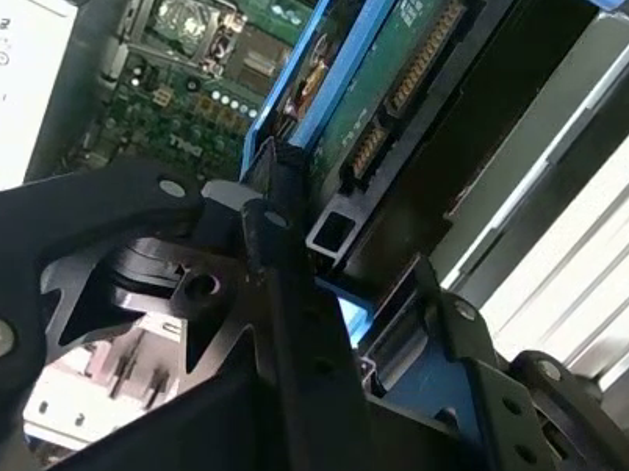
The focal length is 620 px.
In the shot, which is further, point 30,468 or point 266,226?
point 266,226

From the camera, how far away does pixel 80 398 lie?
63.9 cm

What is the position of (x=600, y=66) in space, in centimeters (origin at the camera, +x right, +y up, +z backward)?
(13.9, 8.2, -30.5)

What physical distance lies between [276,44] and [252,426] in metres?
0.39

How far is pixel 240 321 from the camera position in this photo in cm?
9.7

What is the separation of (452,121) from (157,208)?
5.9cm

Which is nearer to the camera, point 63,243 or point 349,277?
point 63,243

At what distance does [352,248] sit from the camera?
0.440ft

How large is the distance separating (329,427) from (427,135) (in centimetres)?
6.8

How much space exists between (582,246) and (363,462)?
0.53 metres

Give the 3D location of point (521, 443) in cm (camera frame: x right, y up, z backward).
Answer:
(2.9, -2.9, -8.7)

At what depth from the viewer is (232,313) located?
10.2cm

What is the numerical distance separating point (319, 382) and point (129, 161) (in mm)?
55

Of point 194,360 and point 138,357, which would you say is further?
point 138,357

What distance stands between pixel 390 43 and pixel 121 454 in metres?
0.10

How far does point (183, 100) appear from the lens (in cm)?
45.3

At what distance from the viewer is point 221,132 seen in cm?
46.7

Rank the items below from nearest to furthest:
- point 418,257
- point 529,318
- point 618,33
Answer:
1. point 418,257
2. point 618,33
3. point 529,318

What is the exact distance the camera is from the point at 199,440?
72mm

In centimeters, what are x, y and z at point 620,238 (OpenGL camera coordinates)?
(26.3, -0.3, -54.0)

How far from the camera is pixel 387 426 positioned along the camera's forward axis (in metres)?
0.09

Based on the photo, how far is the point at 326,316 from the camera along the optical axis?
0.09 m

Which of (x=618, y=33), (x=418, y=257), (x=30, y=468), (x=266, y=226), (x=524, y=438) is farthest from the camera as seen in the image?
(x=618, y=33)
